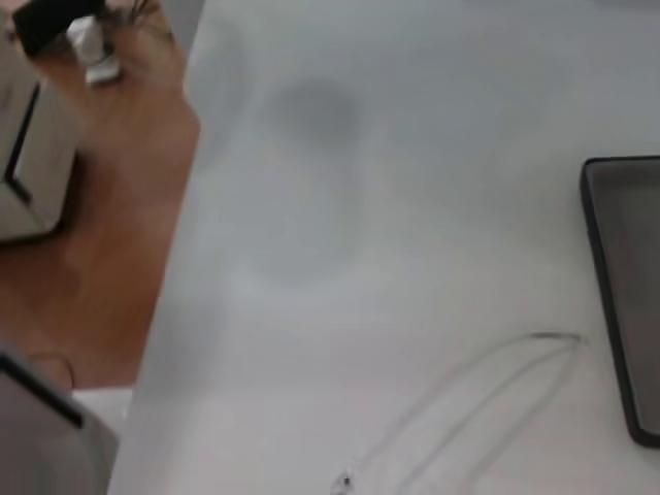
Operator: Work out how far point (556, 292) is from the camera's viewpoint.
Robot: Approx. 33.2 centimeters.
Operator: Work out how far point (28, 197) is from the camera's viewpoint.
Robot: Approx. 117.3 centimeters.
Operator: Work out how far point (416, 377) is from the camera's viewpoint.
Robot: Approx. 31.4 centimeters.
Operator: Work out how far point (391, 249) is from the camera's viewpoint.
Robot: Approx. 36.2 centimeters.
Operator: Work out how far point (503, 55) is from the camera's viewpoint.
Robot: Approx. 45.2 centimeters.
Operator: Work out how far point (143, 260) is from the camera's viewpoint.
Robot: Approx. 125.8 centimeters.
